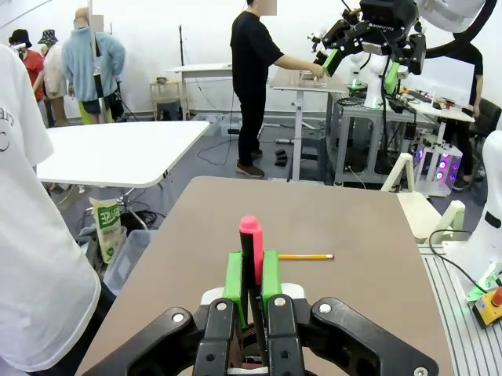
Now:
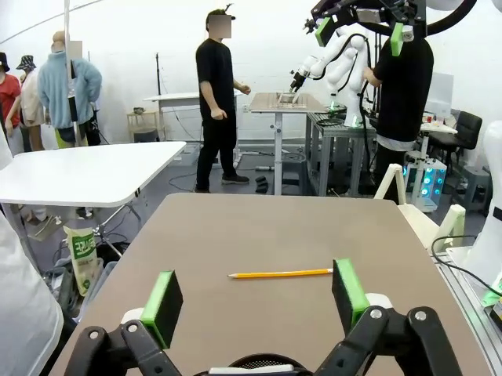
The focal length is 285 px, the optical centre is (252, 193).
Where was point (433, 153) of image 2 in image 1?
[451, 137]
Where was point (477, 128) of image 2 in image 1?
[495, 118]
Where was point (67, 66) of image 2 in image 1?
[91, 45]
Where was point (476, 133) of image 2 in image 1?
[494, 122]
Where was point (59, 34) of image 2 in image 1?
[81, 10]
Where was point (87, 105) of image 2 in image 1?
[111, 79]
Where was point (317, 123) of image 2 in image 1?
[337, 101]
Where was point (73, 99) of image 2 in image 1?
[98, 76]
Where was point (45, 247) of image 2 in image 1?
[69, 216]
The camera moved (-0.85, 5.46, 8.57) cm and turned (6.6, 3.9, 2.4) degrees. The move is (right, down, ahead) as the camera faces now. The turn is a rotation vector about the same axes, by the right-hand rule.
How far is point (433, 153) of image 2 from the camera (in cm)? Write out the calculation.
In image 1: (451, 137)
Lens distortion: too large to triangulate
Depth ≈ 310.4 cm
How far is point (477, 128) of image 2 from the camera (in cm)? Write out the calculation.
In image 1: (495, 118)
Lens distortion: too large to triangulate
Depth ≈ 240.7 cm
